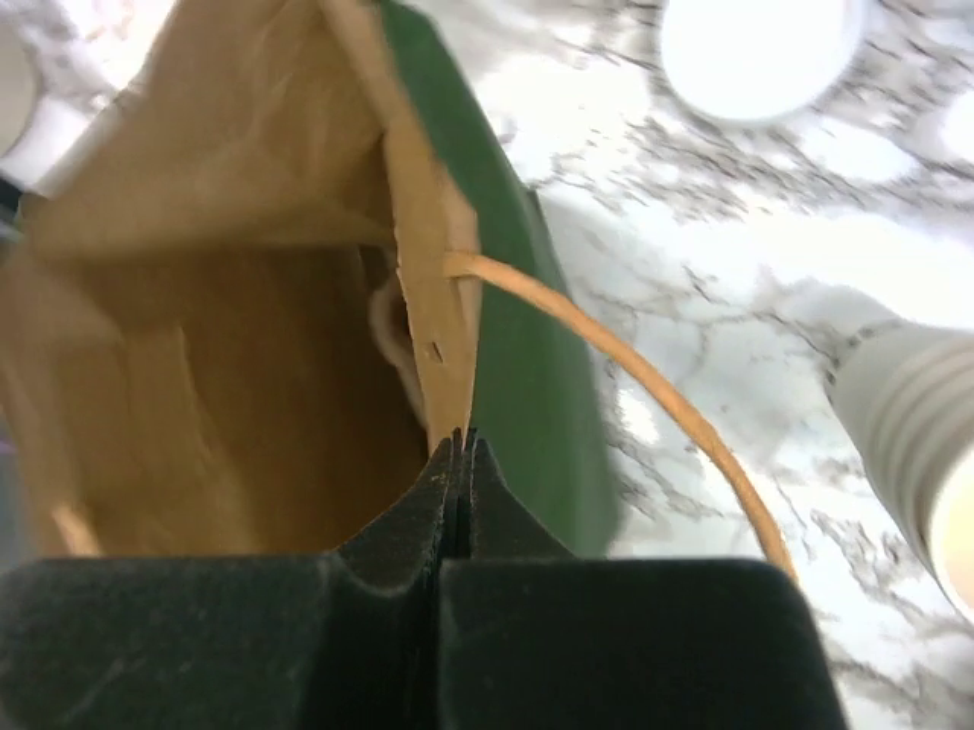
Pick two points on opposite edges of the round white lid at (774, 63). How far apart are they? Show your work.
True size ≈ 9.3 cm
Opposite edges: (661, 63), (851, 63)
Size in pixels = 851 − 661 = 190 px
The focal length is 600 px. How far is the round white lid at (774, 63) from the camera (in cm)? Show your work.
Distance = focal length × true size ÷ size in pixels = 600 × 9.3 ÷ 190 = 29.4 cm
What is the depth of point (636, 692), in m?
0.03
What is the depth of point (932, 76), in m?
0.29
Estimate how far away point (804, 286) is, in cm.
33.0
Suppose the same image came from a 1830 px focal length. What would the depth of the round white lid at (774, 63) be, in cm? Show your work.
Distance = focal length × true size ÷ size in pixels = 1830 × 9.3 ÷ 190 = 89.6 cm
